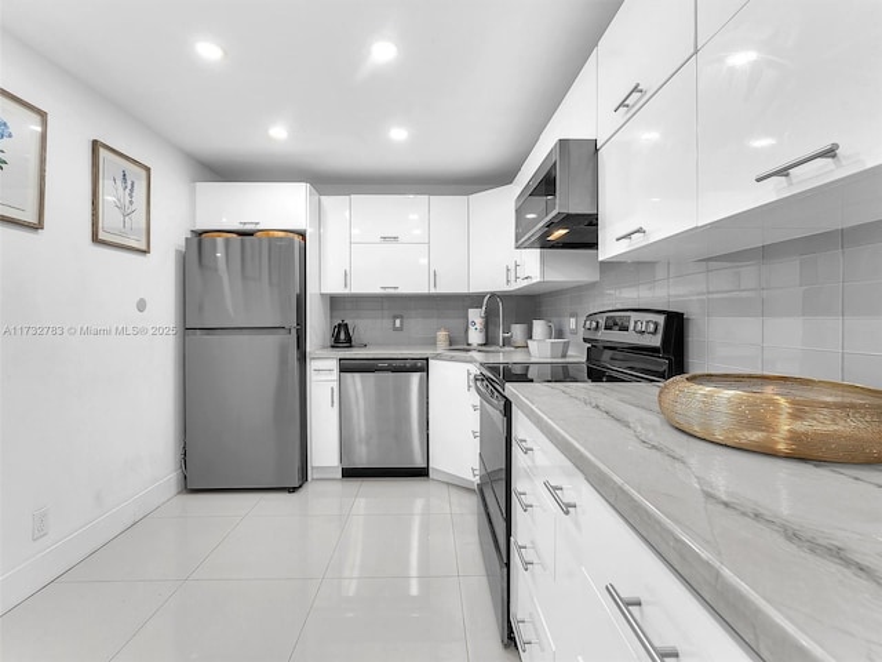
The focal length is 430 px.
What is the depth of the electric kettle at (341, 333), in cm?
354.3
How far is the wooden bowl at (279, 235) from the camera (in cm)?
310.4
